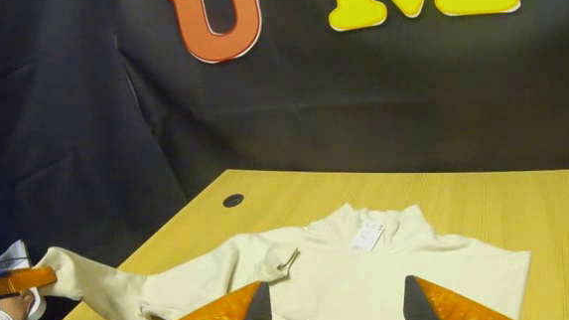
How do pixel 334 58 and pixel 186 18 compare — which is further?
pixel 186 18

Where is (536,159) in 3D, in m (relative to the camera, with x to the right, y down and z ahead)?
(0.518, 0.002, 0.511)

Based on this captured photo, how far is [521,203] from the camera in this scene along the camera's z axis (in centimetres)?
46.6

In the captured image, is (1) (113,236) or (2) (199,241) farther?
(1) (113,236)

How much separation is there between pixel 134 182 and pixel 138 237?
0.243 meters

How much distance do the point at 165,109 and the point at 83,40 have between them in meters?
0.433

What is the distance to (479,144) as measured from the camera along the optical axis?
0.567 meters

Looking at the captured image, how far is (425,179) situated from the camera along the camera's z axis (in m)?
0.646

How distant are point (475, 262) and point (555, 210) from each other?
8.43 inches

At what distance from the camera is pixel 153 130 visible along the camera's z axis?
1.087 meters

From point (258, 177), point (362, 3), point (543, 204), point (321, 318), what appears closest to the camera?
point (321, 318)

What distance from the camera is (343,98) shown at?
26.65 inches

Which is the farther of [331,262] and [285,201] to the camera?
[285,201]

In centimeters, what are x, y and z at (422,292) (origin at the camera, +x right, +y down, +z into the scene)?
(5.9, 6.8, 12.1)

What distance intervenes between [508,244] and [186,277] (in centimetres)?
57.7

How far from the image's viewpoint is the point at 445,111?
0.571m

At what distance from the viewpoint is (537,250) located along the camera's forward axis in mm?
357

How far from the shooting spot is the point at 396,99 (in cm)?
61.3

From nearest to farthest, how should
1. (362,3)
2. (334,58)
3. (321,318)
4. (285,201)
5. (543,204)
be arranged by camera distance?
1. (321,318)
2. (543,204)
3. (362,3)
4. (334,58)
5. (285,201)

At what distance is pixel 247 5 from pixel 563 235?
32.66 inches

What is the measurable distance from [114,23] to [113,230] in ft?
2.748

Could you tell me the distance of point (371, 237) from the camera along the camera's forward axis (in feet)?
1.676

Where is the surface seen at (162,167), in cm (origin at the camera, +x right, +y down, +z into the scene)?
(-45.7, 3.3, 112.7)
